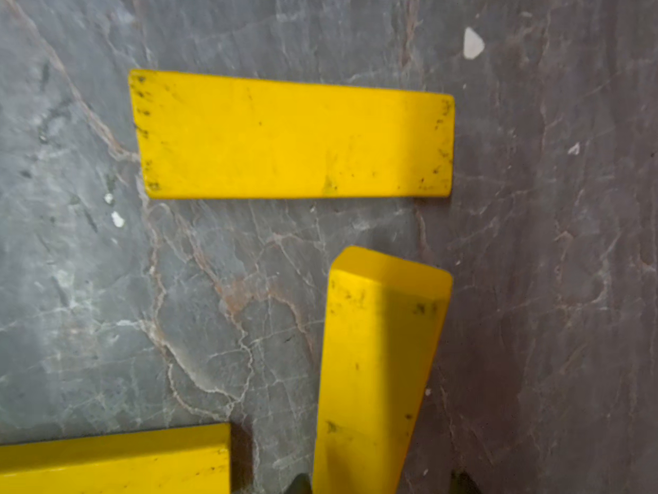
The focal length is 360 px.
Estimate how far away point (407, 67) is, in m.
0.12
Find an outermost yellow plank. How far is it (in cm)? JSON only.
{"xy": [235, 137], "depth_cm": 9.7}
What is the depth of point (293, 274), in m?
0.13
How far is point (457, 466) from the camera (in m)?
0.17
